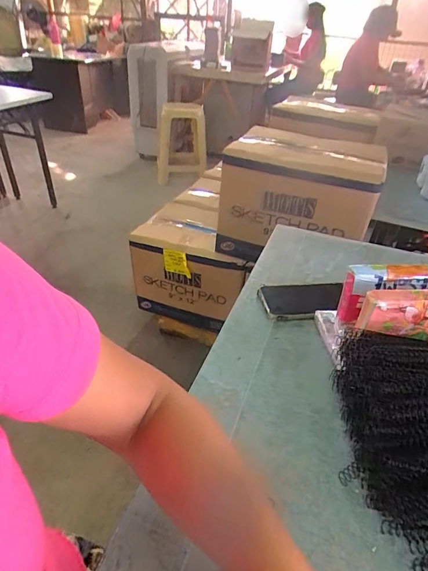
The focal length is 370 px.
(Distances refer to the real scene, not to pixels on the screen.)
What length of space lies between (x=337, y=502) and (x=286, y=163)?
99.0 centimetres

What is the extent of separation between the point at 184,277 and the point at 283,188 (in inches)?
21.39

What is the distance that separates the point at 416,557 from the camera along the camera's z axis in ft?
1.051

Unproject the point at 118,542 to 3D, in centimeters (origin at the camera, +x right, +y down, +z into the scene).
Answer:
(-8.1, 21.8, 31.8)

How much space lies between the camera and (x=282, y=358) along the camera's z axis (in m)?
0.502

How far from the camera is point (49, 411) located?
0.769ft

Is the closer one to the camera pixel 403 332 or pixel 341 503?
pixel 341 503

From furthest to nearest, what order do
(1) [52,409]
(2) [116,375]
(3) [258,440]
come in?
(3) [258,440] → (2) [116,375] → (1) [52,409]

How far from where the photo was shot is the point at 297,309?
0.584 meters

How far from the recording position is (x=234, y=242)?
135.6 centimetres

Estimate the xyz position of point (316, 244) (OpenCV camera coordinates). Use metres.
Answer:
(0.210, -0.085, 0.768)

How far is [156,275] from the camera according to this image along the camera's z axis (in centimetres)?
156.2

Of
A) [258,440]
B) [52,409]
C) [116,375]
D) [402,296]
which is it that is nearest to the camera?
[52,409]

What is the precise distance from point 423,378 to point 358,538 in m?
0.156

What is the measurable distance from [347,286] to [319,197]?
2.356 ft

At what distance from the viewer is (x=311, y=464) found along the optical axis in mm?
382

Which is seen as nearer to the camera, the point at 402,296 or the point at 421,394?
the point at 421,394

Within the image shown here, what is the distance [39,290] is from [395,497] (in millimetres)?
350

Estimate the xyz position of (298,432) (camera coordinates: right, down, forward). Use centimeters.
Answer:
(9.3, 16.1, 41.2)

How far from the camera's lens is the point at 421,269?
490mm

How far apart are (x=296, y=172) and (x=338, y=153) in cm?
30.9

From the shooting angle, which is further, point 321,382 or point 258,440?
point 321,382

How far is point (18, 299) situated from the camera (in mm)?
213
